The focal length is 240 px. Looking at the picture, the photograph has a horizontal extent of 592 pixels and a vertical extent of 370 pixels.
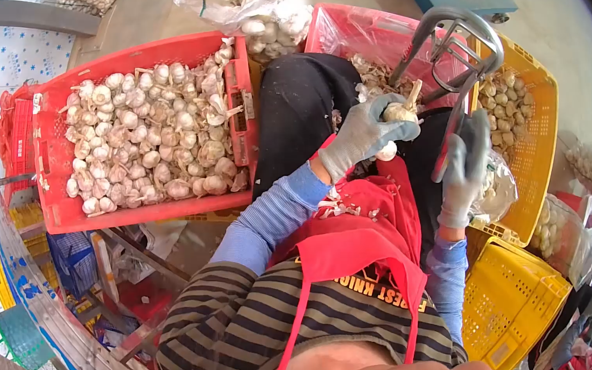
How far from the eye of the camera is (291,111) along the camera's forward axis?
39.9 cm

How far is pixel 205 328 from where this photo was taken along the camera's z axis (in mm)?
179

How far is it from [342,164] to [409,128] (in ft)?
0.36

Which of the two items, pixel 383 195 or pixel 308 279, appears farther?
pixel 383 195

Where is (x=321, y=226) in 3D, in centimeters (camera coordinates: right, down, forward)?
(4.8, 7.5, 43.8)

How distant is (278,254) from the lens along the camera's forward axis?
0.40m

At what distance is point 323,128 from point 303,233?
201 millimetres

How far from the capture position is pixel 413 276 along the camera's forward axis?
260mm

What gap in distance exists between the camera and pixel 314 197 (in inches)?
14.31

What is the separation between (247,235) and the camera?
14.16 inches

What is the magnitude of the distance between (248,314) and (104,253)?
865 mm

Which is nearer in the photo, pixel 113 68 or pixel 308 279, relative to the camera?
pixel 308 279

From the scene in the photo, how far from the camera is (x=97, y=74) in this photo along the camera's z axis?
1.424 ft

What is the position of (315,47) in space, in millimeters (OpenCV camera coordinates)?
(58, -359, 557)

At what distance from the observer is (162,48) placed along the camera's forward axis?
1.553 ft

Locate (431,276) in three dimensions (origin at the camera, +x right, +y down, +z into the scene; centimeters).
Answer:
(23.5, 15.0, 34.1)

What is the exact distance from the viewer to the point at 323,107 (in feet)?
1.46

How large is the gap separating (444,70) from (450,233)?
0.44 metres

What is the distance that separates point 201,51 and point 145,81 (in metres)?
0.17

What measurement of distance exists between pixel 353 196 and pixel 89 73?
744 mm
